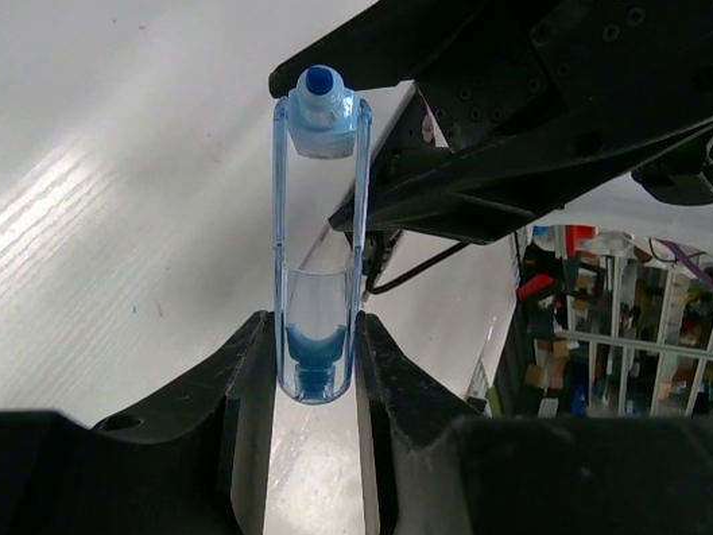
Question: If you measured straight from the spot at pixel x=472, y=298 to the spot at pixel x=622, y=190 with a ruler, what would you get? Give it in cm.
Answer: Close to 40.9 centimeters.

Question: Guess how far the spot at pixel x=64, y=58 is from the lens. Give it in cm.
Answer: Around 22.0 centimeters.

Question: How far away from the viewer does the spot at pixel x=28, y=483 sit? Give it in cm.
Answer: About 3.5 centimeters.

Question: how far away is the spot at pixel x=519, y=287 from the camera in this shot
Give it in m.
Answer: Looks like 1.055 meters.

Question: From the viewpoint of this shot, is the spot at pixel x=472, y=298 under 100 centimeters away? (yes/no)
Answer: Yes

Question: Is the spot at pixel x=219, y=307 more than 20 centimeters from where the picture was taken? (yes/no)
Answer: Yes

